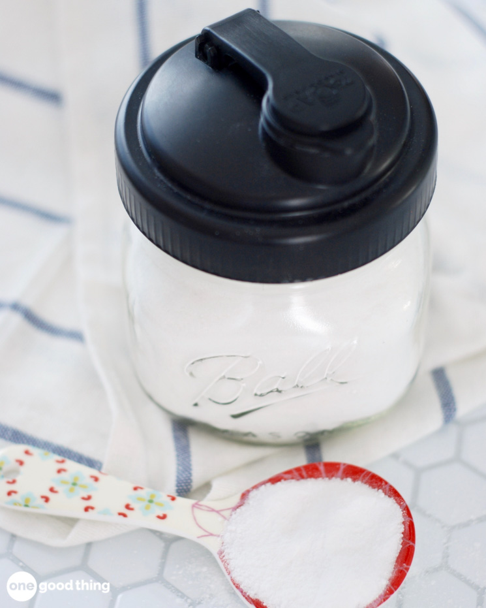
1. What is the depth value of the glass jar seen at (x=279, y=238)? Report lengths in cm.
about 31.7 centimetres
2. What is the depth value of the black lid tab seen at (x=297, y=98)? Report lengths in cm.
about 32.0 centimetres
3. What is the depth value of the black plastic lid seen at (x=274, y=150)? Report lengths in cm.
about 32.2 centimetres
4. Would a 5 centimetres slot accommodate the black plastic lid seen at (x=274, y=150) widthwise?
no
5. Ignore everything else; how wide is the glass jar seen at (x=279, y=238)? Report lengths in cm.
about 9.0 centimetres
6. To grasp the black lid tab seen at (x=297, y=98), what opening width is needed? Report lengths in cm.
about 3.0 centimetres
